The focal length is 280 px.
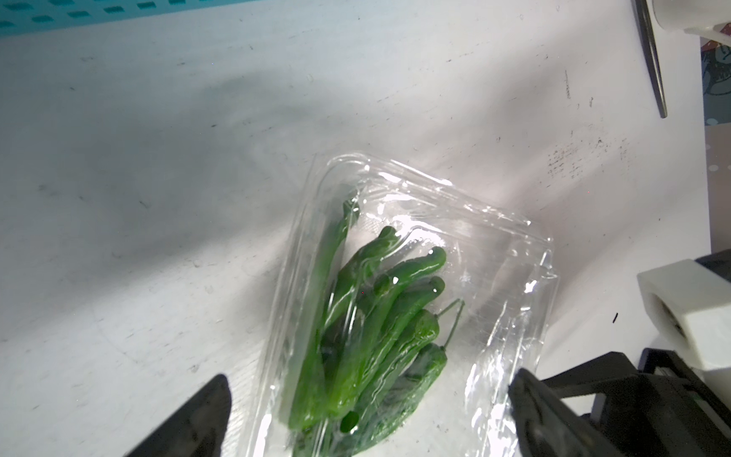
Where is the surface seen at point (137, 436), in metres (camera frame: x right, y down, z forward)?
(-0.108, 0.092, 0.134)

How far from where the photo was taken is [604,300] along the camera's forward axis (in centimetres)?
27.8

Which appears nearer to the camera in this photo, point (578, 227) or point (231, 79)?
point (231, 79)

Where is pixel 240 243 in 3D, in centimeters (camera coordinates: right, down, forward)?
(-6.2, 0.7, 14.1)

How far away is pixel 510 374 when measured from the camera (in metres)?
0.235

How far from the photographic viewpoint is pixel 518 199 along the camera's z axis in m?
0.214

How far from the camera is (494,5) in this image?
185 mm

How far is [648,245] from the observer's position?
0.298 meters

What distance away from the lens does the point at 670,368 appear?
0.521ft

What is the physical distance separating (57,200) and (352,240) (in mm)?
128

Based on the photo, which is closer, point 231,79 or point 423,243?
point 231,79

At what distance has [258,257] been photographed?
0.145 metres

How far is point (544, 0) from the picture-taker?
0.202 m

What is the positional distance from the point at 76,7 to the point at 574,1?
299 millimetres

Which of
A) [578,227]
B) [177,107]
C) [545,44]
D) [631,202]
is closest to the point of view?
[177,107]

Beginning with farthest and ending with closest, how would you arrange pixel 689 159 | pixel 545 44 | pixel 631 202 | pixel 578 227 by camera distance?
1. pixel 689 159
2. pixel 631 202
3. pixel 578 227
4. pixel 545 44

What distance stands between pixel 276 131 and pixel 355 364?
0.366 feet

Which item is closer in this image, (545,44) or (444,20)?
(444,20)

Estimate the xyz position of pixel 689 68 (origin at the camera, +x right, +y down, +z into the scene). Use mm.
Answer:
(337, -156, 292)

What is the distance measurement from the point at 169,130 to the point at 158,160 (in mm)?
13

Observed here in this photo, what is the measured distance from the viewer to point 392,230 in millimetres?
166

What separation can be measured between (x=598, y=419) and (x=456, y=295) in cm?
10.0

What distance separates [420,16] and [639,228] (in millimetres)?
300
